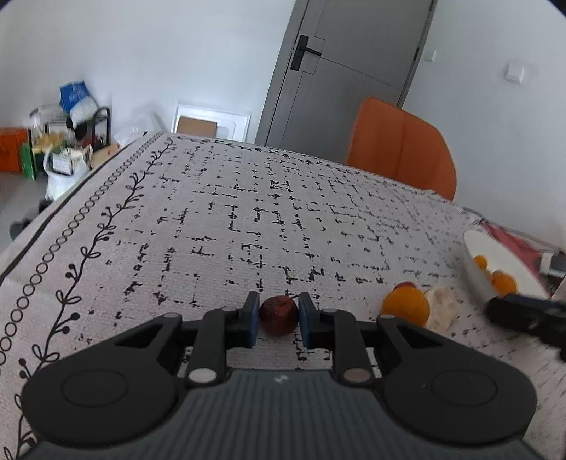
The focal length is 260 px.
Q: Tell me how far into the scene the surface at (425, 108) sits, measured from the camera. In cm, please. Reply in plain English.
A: From the viewpoint of this photo, the surface at (425, 108) is 128.5 centimeters away.
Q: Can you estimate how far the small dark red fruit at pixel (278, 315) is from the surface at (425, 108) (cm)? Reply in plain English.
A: The real-world distance between the surface at (425, 108) and the small dark red fruit at pixel (278, 315) is approximately 166.5 centimeters.
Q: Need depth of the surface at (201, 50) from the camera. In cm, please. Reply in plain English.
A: From where the picture was taken, the surface at (201, 50) is about 121.3 centimeters away.
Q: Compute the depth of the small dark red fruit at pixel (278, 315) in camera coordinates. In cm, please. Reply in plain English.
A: From the viewpoint of this photo, the small dark red fruit at pixel (278, 315) is 12.7 centimeters away.
